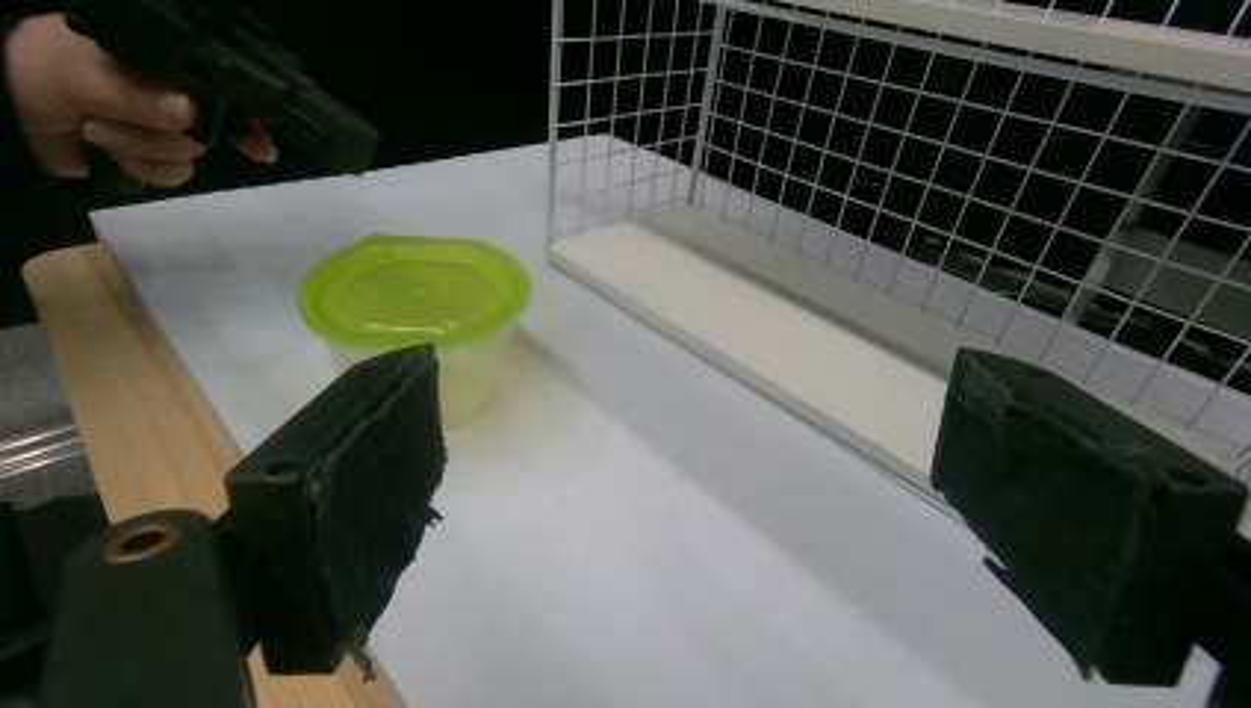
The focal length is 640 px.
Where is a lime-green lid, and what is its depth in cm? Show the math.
Position in the image: (402, 290)
Opposite edges: (299, 290), (529, 290)
Size in pixels = 529 − 299 = 230 px
Actual size ≈ 10.2 cm
Depth = focal length × actual size / size in pixels = 640 × 10.2 / 230 = 28.4 cm
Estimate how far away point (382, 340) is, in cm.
26.0
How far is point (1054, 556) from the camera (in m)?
0.074
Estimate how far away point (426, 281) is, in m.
0.311
